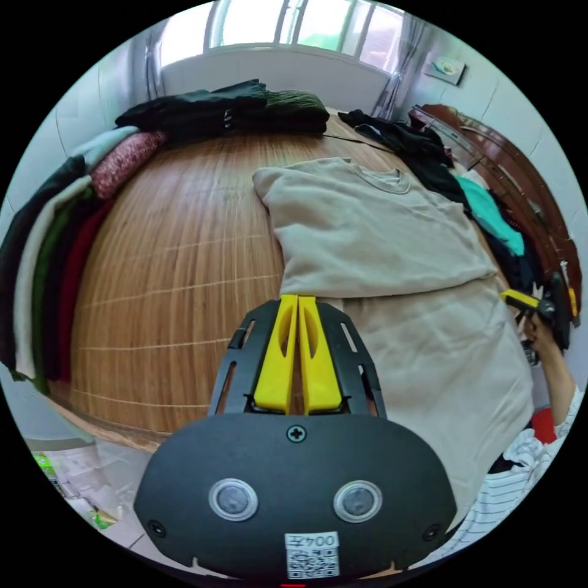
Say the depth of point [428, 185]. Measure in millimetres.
961
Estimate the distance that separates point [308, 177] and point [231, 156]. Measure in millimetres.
547
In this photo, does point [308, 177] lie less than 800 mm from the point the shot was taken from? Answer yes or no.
yes
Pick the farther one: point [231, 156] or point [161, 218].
point [231, 156]
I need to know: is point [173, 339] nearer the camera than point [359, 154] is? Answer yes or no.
yes
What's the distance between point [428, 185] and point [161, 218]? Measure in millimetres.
1782
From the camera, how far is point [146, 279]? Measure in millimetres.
435
